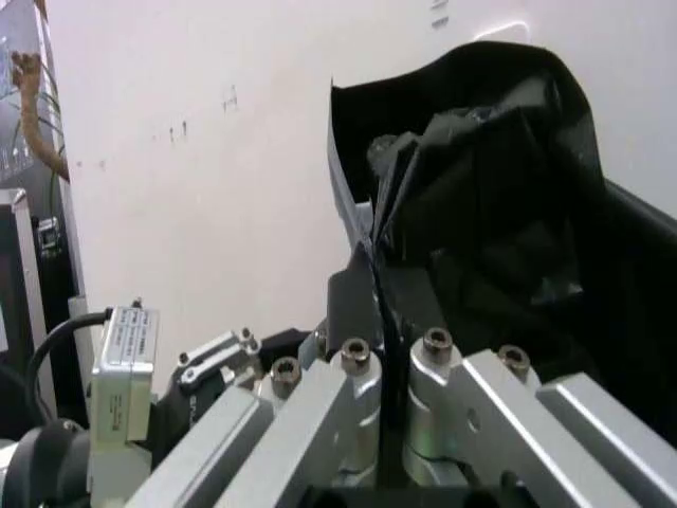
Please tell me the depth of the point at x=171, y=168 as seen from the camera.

approx. 53.8 centimetres

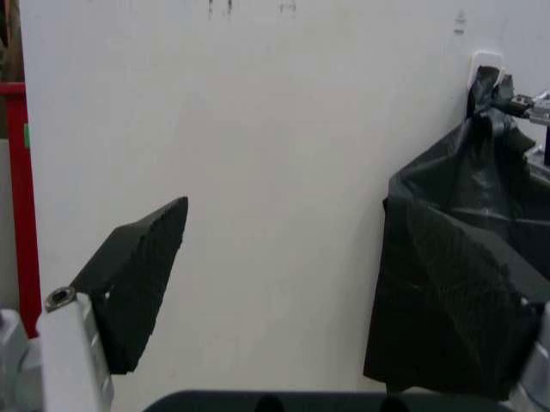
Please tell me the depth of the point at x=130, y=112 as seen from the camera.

approx. 46.0 centimetres

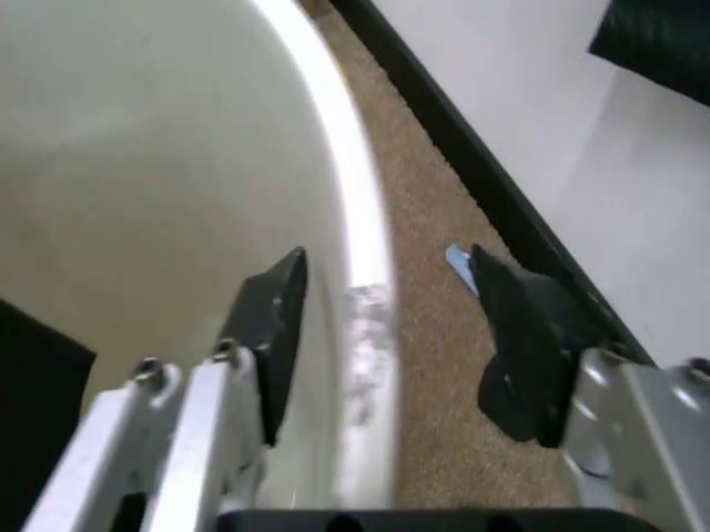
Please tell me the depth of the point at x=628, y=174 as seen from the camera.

approx. 27.8 centimetres

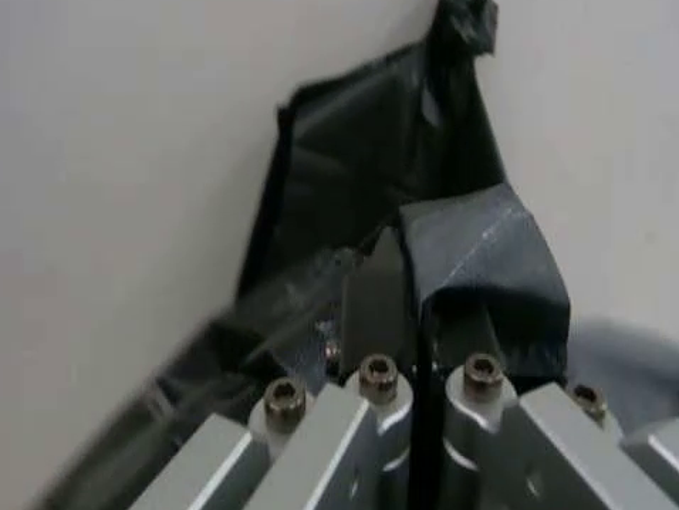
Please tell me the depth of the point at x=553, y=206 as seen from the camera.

approx. 60.1 centimetres

